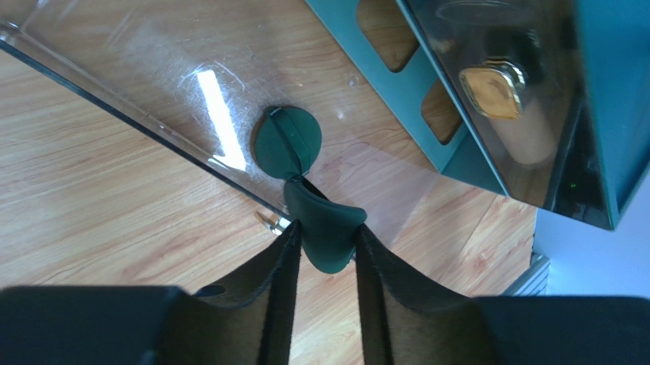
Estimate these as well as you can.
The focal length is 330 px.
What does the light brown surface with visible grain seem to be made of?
It seems to be made of wood.
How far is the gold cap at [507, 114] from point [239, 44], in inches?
approximately 6.4 inches
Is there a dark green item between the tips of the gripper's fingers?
Yes, a dark green item is between the fingertips.
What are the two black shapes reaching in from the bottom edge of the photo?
They are the fingers of the gripper.
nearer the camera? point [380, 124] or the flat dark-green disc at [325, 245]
the flat dark-green disc at [325, 245]
